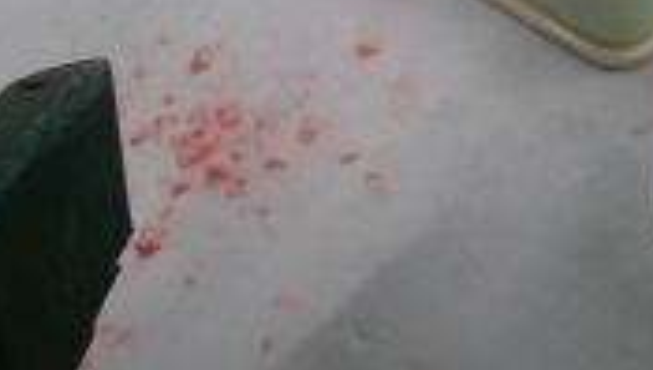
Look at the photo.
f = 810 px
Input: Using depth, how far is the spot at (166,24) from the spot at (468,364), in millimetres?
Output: 88mm
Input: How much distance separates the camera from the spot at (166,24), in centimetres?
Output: 15.8cm
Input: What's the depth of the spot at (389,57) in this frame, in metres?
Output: 0.138m
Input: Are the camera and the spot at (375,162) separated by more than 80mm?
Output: yes
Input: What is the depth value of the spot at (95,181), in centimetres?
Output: 9.8cm
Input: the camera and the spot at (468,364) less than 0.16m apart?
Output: yes
